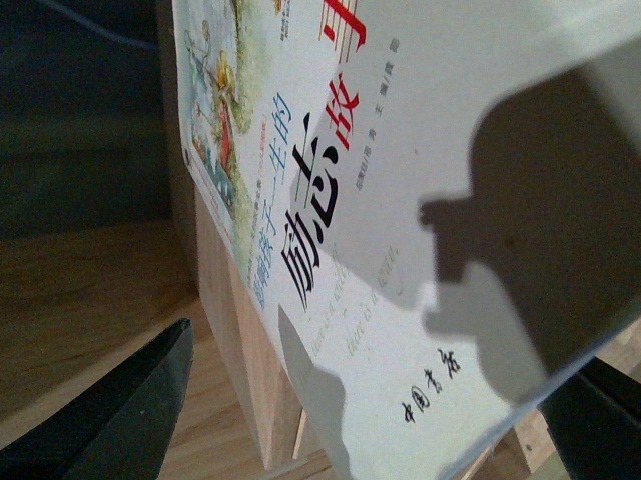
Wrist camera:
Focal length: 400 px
<question>Point <105, 338> — depth? A rough figure will do.</question>
<answer>about 12 inches</answer>
<question>How far into the scene is point <366, 380>, counting from the camera? A rough figure will do.</question>
<answer>about 4 inches</answer>
<question>Estimate the camera's range to point <289, 231>. A rough figure will do.</question>
<answer>about 5 inches</answer>
<question>Range to point <385, 157>? A rough figure will do.</question>
<answer>about 3 inches</answer>
<question>closer to camera: point <237, 196> or point <36, 280>?</question>
<answer>point <237, 196></answer>
<question>How far apart are point <237, 196> and point <377, 298> in real space, point to point? A rough figure will do.</question>
<answer>about 4 inches</answer>
<question>distance camera point <377, 298>
A rough figure will do.</question>
<answer>about 4 inches</answer>
